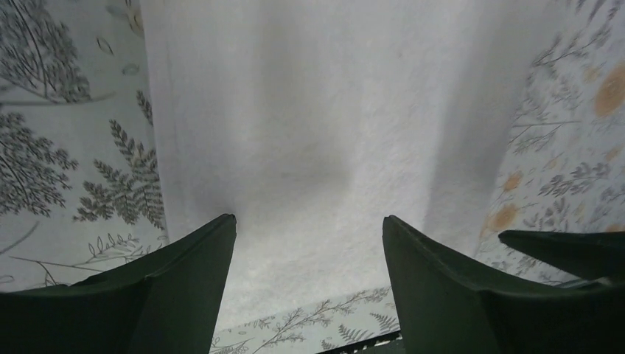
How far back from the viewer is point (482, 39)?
0.188m

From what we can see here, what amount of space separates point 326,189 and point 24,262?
158 millimetres

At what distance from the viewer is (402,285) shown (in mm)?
117

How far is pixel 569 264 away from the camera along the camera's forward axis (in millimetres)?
180

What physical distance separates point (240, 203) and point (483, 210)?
20.6cm

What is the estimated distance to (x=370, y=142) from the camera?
0.192m

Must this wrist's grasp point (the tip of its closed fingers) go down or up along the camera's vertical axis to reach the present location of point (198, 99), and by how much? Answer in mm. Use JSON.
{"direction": "up", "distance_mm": 58}

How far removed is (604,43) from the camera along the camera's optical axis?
245 millimetres

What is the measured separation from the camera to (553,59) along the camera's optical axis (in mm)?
231

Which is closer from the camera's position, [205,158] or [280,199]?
[205,158]

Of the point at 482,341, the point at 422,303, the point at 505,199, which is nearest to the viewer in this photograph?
the point at 482,341

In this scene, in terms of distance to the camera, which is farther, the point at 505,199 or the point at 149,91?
the point at 505,199

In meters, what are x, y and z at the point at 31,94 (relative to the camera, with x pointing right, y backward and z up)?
(-0.113, -0.126, 0.034)

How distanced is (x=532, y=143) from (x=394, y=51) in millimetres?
170

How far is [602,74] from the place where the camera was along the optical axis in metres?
0.261

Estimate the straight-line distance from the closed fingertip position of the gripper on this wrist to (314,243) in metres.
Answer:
0.067

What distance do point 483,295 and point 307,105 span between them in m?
0.129

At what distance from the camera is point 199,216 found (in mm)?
175

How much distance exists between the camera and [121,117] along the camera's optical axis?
141 millimetres

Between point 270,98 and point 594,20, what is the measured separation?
24.9 cm

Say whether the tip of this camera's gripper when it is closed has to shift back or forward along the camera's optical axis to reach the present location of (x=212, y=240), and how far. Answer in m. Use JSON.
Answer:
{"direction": "back", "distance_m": 0.033}

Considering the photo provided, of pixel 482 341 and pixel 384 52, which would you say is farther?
pixel 384 52

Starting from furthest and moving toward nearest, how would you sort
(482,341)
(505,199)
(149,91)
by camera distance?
(505,199), (149,91), (482,341)

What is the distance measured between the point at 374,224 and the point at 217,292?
0.423 feet

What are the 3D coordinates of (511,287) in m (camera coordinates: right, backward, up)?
(0.042, -0.067, -0.023)

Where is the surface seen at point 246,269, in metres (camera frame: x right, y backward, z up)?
(-0.043, -0.201, -0.057)

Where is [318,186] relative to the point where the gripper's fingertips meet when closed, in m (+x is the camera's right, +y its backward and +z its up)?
(0.006, -0.045, 0.015)
